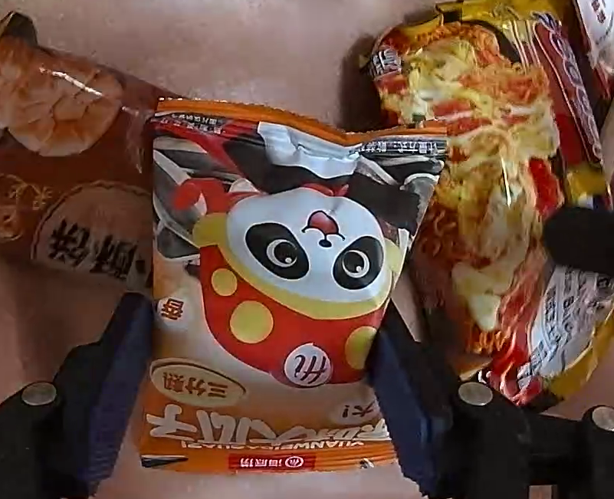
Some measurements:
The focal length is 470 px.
camera depth of the panda snack packet seen at column 280, row 287: 10.0 centimetres
range to the point at column 370, row 270: 10.2 centimetres
camera depth of the point at column 323, row 374: 10.8 centimetres
